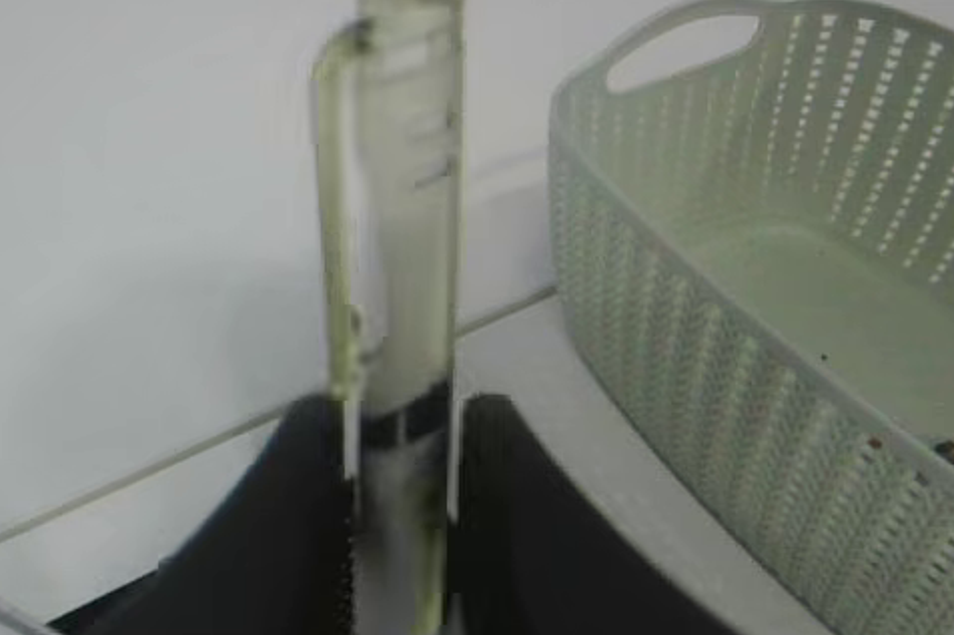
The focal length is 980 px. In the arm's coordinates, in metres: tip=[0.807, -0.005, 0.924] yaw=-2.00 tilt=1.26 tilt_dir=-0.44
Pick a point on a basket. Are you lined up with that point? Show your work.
Basket: at (790, 219)
Spot straight below the gripper: (402, 467)
Gap right in the picture ≈ 0.160 m
Gap up in the picture ≈ 0.228 m
Picture right, in the arm's axes = (cos(yaw), sin(yaw)) = (cos(-2.00), sin(-2.00)) = (-0.416, -0.909)
Picture up, in the arm's axes = (-sin(yaw), cos(yaw)) = (0.909, -0.416)
Move = gap right * picture right + gap up * picture up = 0.160 * (-0.416, -0.909) + 0.228 * (0.909, -0.416) = (0.141, -0.240) m
Target = tip + move = (0.807, -0.005) + (0.141, -0.240) = (0.948, -0.245) m
Distance to move = sqrt(0.141^2 + (-0.240)^2) = 0.278 m
Lined up (within 0.02 m)? 0.278 >= 0.02, so no
